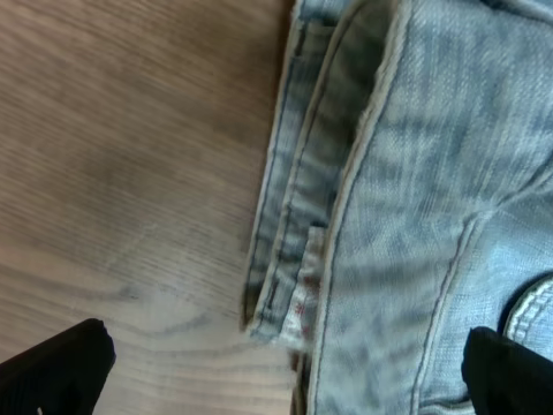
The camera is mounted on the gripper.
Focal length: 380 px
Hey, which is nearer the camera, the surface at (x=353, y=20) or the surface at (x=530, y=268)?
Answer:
The surface at (x=353, y=20) is the nearer one.
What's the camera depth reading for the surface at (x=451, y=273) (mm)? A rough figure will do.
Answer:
It's roughly 171 mm from the lens.
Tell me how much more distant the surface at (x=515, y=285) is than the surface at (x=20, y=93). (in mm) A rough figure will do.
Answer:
That's about 25 mm.
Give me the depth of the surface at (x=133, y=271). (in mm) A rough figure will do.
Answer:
Maybe 175 mm.
